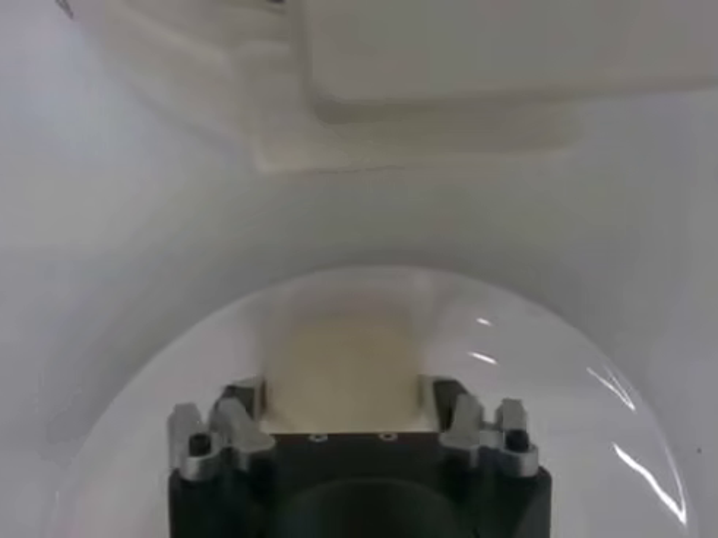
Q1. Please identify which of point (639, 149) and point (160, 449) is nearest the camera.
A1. point (160, 449)

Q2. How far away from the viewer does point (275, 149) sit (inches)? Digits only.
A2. 9

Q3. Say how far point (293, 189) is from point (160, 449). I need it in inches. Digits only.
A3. 5

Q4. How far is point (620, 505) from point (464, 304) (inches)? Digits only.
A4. 5

